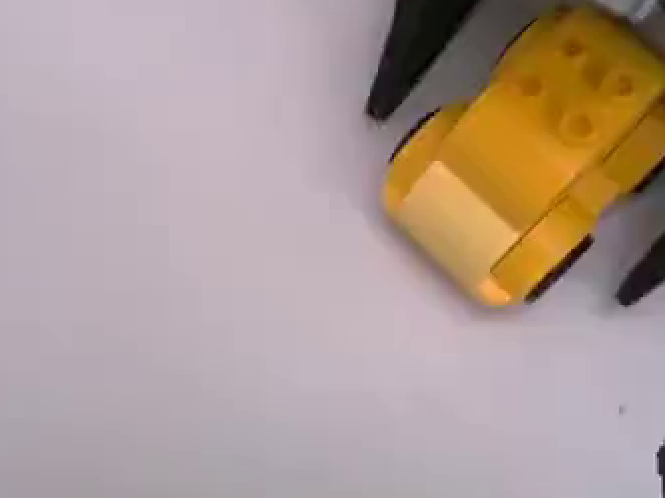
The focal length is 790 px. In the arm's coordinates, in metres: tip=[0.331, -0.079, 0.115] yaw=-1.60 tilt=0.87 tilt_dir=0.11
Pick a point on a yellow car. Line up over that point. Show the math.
Yellow car: pixel (527, 151)
Going straight down, the gripper lands at: (371, 478)
Gap right in the image ≈ 0.049 m
Gap up in the image ≈ 0.079 m
Image right, in the arm's axes = (cos(yaw), sin(yaw)) = (cos(-1.60), sin(-1.60)) = (-0.029, -1.000)
Image up, in the arm's axes = (-sin(yaw), cos(yaw)) = (1.000, -0.029)
Move = gap right × image right + gap up × image up = 0.049 × (-0.029, -1.000) + 0.079 × (1.000, -0.029) = (0.078, -0.051) m
New position = tip + move = (0.331, -0.079) + (0.078, -0.051) = (0.409, -0.130) m
Distance to move = √(0.078² + (-0.051)²) = 0.093 m
Lined up already (within 0.02 m)? 0.093 ≥ 0.02, so no
